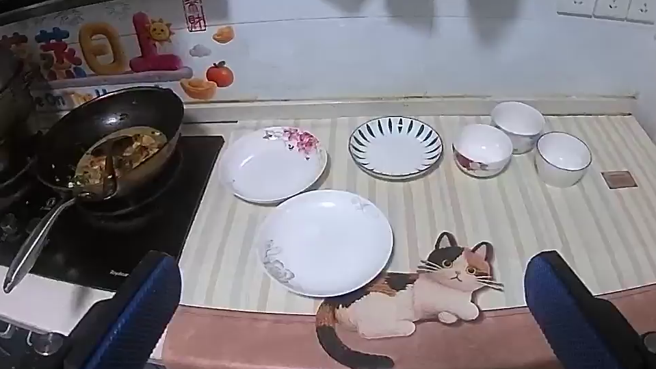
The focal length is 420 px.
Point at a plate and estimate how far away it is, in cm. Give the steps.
Location: (327, 242)
Opposite edges: (266, 272), (383, 214)
Size in pixels = sqrt((383 - 266)**2 + (272 - 214)**2) = 131 px
Physical size ~ 20.5 cm
Distance = focal length * physical size / size in pixels = 420 * 20.5 / 131 = 65.7 cm
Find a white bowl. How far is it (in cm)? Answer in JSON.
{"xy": [483, 149], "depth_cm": 74.6}
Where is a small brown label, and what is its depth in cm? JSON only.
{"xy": [620, 177], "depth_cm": 72.3}
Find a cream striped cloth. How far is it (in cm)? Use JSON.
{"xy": [623, 239], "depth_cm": 60.5}
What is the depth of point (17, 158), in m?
0.703
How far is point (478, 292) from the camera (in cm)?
56.2
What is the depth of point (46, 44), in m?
0.797
